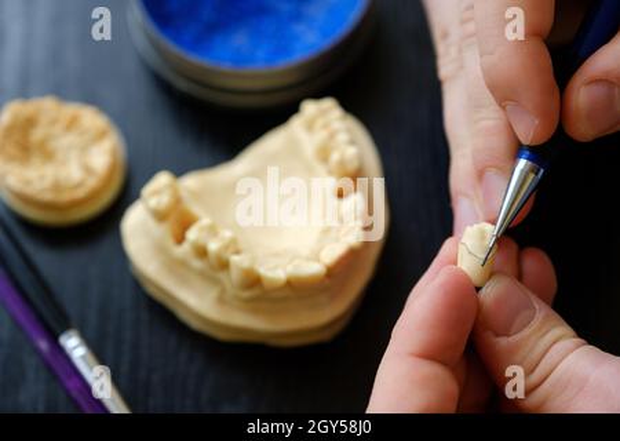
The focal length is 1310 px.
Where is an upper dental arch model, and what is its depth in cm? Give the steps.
Location: (254, 255)
Edge pixels: (155, 296), (380, 170)
Apparent size = √((380 − 155)² + (296 − 170)²) = 258 px
Real size ≈ 6.0 cm
Depth = focal length × real size ÷ apparent size = 1310 × 6.0 ÷ 258 = 30.5 cm
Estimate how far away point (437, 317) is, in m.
0.26
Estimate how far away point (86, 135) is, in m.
0.33
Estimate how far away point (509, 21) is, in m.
0.27
